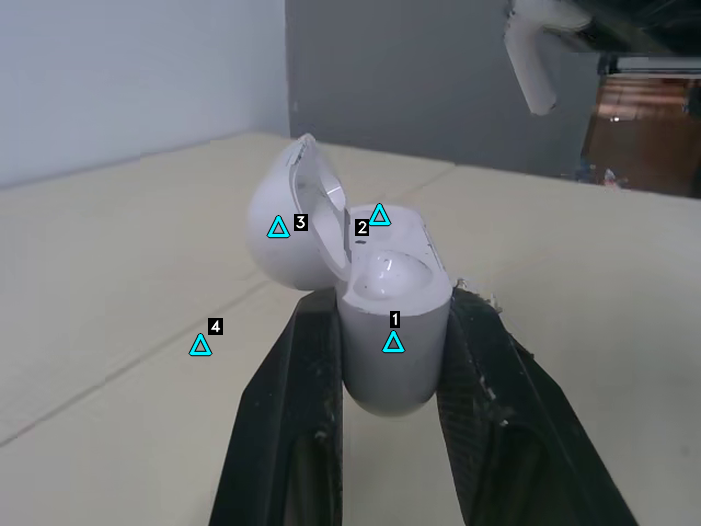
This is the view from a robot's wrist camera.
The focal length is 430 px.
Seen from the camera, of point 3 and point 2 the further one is point 2.
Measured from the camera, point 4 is 26 cm away.
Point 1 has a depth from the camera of 7 cm.
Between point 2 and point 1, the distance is 4 cm.
